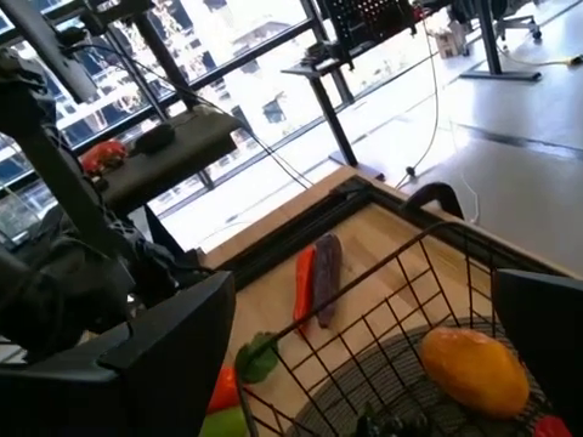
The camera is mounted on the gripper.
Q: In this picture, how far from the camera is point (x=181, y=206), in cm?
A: 376.5 centimeters
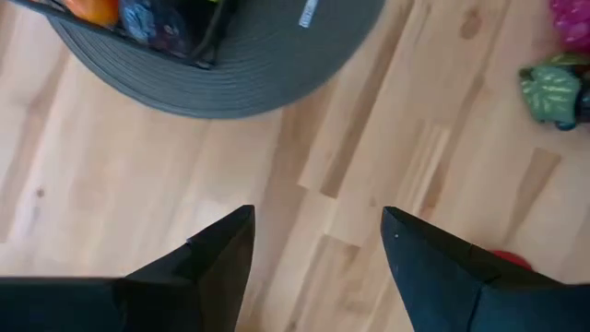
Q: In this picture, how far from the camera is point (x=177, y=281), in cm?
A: 5.5 centimeters
